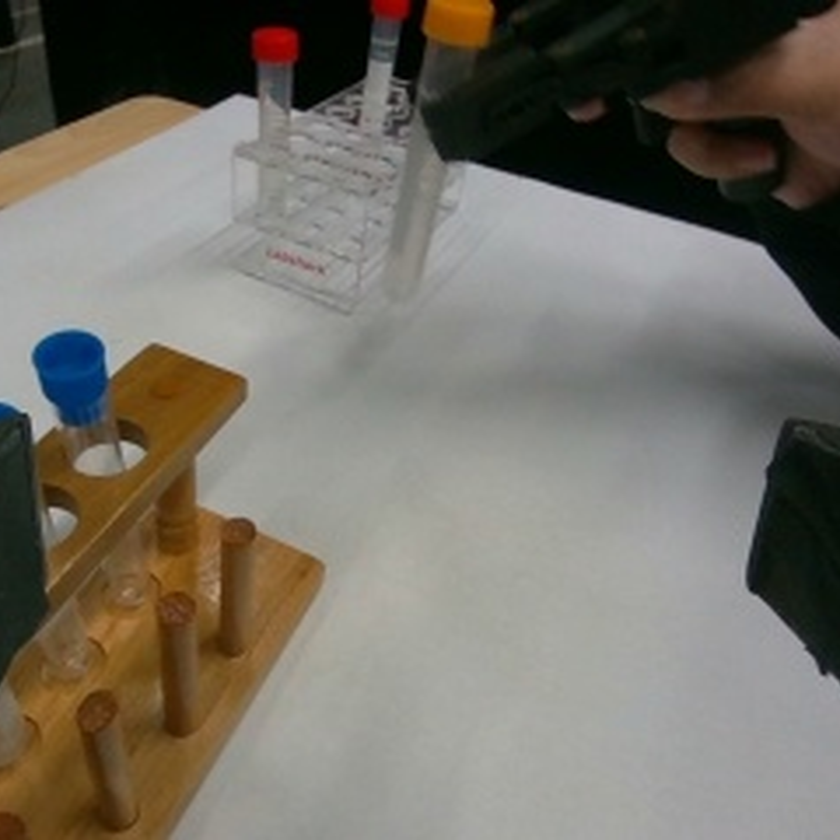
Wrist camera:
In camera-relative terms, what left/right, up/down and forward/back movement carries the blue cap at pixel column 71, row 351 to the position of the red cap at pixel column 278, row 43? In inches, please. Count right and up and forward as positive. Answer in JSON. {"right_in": 1.4, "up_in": 6.4, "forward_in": 7.2}
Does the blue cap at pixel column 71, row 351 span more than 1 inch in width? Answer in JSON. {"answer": false}
